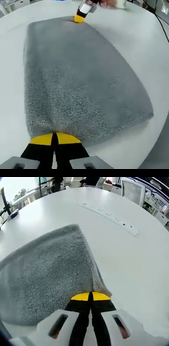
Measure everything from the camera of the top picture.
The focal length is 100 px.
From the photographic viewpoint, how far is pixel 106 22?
1.029 ft

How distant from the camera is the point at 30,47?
178mm

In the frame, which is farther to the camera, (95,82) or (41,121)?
(95,82)

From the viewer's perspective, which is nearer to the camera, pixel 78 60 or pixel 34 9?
pixel 78 60

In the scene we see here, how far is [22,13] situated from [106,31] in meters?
0.572

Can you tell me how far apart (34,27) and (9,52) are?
0.333 feet

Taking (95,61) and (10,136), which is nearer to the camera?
(10,136)

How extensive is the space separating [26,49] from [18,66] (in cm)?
4.2

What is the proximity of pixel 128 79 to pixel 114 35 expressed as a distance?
0.162 meters

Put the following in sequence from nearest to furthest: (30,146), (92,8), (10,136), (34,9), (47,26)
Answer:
(30,146) < (10,136) < (92,8) < (47,26) < (34,9)

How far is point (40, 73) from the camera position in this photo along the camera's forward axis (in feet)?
0.470

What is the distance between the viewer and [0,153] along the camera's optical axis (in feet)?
0.263

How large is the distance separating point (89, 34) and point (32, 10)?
20.74 inches

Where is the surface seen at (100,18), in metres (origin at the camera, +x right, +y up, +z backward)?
(0.083, 0.263, -0.332)

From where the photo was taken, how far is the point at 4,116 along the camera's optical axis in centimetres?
11.6

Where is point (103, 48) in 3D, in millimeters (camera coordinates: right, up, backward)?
(42, 71, -190)

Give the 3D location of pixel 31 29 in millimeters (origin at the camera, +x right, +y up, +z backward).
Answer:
(-141, 164, -220)

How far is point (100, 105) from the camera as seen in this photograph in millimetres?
128

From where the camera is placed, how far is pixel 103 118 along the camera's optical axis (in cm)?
11.9

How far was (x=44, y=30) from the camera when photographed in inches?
8.41

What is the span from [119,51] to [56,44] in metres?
0.142

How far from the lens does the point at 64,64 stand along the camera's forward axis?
157 mm

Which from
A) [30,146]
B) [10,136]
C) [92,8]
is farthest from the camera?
[92,8]
